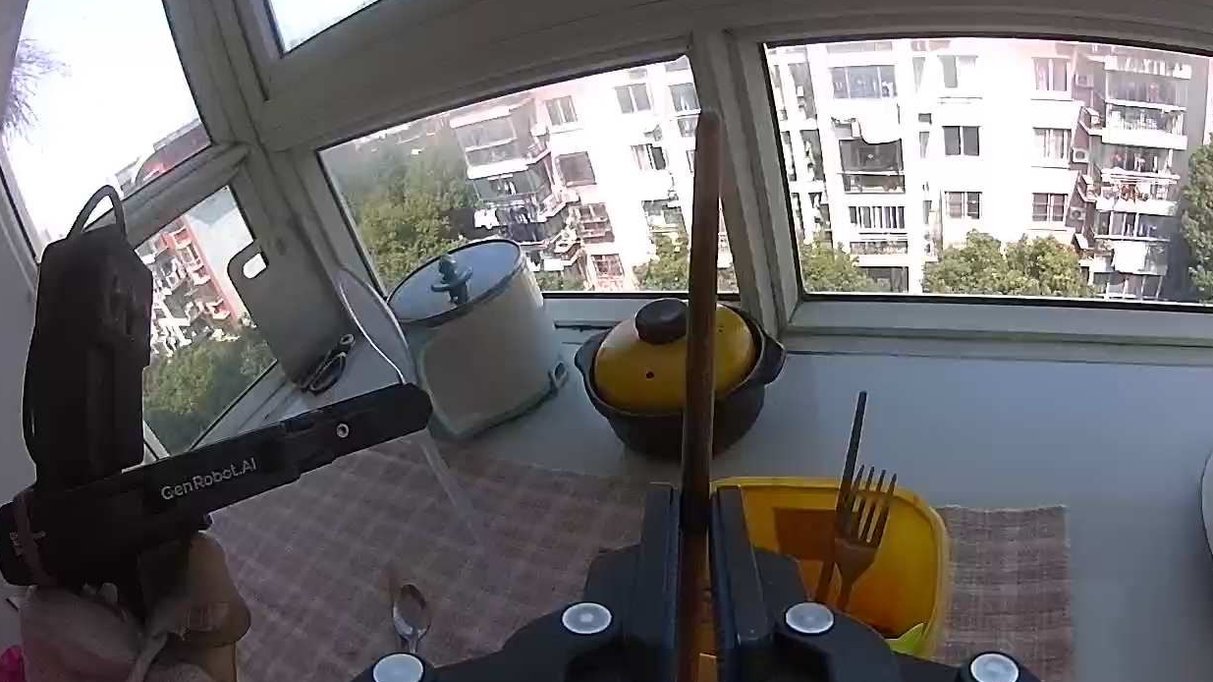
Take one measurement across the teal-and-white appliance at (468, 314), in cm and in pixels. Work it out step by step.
Physical size ≈ 19.0 cm
Endpoints: (445, 254), (510, 417)
Size in the image = √((510 - 445)² + (417 - 254)²) = 175 px
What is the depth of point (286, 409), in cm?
78.2
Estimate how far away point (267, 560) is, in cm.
52.7
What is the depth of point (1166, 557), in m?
0.329
